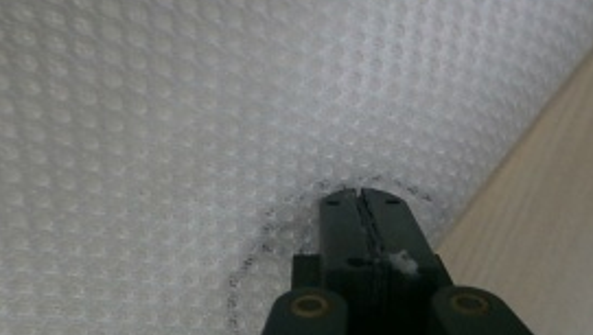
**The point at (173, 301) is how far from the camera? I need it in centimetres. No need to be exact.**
Around 12 centimeters.

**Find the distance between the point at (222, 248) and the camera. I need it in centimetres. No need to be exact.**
Approximately 12 centimeters.

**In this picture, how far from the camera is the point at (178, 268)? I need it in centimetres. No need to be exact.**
It's roughly 12 centimeters from the lens.

